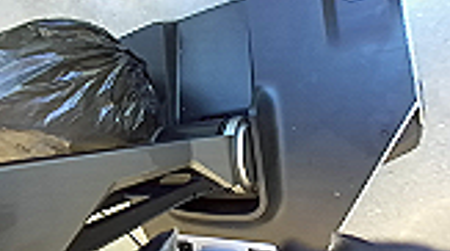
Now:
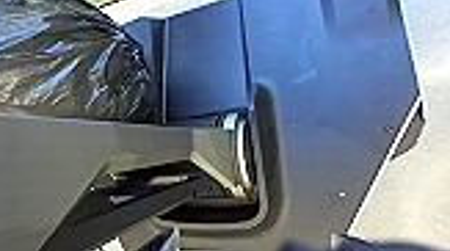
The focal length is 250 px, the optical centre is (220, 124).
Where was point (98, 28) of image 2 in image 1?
moved
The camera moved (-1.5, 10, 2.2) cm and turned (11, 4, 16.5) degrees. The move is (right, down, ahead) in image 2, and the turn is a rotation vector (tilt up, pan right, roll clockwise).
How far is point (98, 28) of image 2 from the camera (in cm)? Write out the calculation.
Match in image 1: it moved, so can't triangulate
Depth by eye ~ 28.9 cm
